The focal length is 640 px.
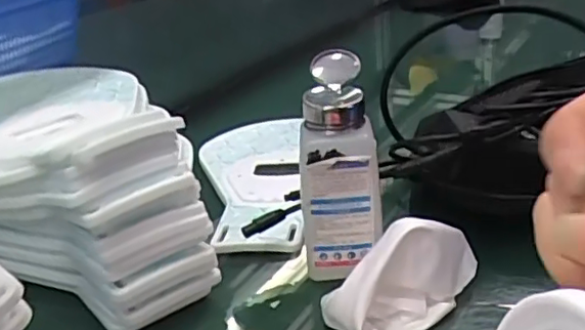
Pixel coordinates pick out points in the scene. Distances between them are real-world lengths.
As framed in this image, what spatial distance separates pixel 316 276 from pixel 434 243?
0.302 ft

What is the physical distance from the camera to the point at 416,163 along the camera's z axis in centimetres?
45.8

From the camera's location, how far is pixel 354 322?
375mm

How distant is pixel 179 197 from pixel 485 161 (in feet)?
0.72

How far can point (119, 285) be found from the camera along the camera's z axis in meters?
0.40

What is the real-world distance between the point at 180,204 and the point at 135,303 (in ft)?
0.23

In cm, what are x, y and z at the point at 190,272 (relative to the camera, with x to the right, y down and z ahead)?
(-6.6, 7.0, 42.3)

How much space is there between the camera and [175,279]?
16.44 inches

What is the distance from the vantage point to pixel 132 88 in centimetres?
53.5

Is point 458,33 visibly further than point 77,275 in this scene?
Yes

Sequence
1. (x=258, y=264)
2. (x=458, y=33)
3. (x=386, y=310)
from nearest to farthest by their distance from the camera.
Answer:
(x=386, y=310) < (x=258, y=264) < (x=458, y=33)

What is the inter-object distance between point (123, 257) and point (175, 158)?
0.07 metres

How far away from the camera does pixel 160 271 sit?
1.344 ft

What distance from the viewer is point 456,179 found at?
1.504 feet

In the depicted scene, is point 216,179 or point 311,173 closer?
point 311,173

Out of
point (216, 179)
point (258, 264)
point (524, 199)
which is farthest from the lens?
point (216, 179)

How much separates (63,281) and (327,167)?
0.21m

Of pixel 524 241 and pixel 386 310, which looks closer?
pixel 386 310

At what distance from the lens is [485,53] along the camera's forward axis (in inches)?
53.01

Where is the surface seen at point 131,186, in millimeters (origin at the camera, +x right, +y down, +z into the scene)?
(-95, 12, 385)

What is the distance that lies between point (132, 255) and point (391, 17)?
3.125ft

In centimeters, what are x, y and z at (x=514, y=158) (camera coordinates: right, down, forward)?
(16.6, -0.5, 46.5)

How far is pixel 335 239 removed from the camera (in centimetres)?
42.8
